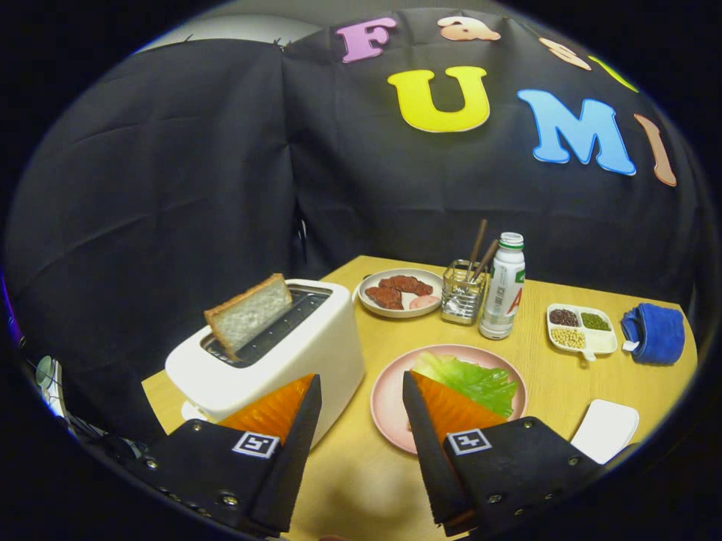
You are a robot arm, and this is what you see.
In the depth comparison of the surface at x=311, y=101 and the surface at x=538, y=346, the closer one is the surface at x=538, y=346.
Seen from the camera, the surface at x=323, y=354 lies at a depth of 8.3 inches.
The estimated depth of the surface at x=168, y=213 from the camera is 20.3 inches.
